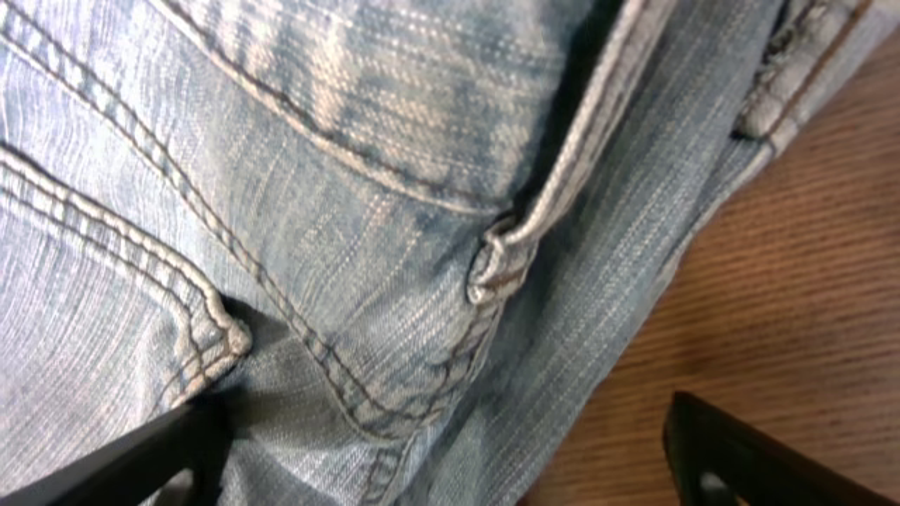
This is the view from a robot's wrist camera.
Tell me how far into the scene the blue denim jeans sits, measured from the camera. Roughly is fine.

8 cm

